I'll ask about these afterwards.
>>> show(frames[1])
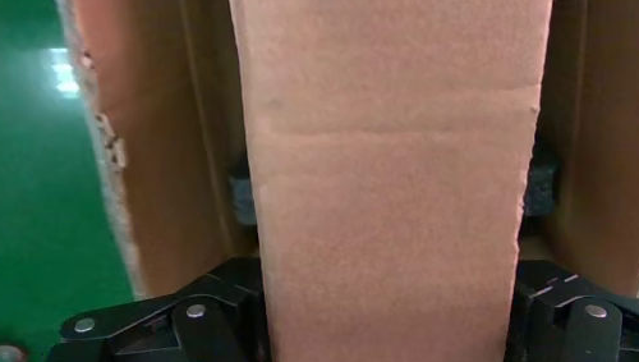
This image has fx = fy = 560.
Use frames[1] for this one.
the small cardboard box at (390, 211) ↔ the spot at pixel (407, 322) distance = 3 cm
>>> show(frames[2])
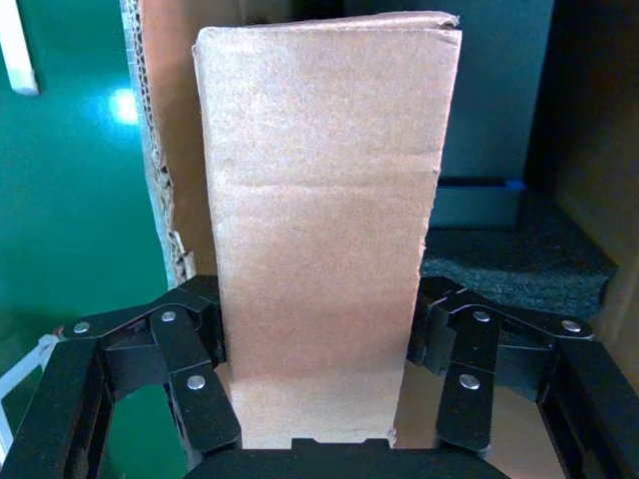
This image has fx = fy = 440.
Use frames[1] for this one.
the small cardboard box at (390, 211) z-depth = 12 cm
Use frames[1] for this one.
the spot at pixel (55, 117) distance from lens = 97 cm
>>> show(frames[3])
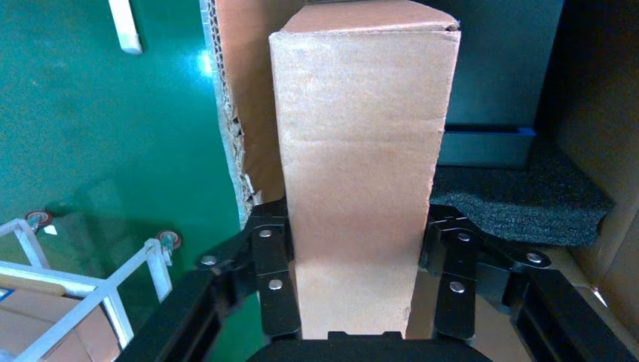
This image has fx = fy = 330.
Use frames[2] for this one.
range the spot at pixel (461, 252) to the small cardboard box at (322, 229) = 30 cm
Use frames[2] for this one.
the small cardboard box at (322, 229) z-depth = 12 cm
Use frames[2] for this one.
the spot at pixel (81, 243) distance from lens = 99 cm
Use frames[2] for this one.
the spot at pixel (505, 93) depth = 41 cm
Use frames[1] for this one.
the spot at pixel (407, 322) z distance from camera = 13 cm
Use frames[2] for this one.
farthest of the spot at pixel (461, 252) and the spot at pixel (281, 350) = the spot at pixel (461, 252)
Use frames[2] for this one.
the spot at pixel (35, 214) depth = 96 cm
